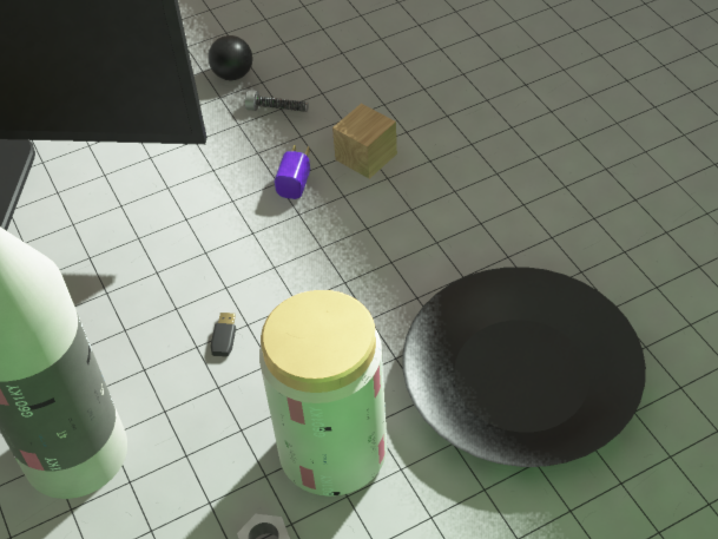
depth to the bolt located at 272,103 (inches)	41.0
the nut located at 264,527 depth estimate (inches)	30.2
camera depth of the charger located at 292,173 (inches)	37.7
straight-line distance the charger located at 292,173 to the bolt located at 272,103 (inches)	4.5
the spot at pixel 533,411 z distance from camera (inches)	32.3
closer to viewer the spot at pixel 146,130 vs the bottle located at 18,336	bottle located at 18,336
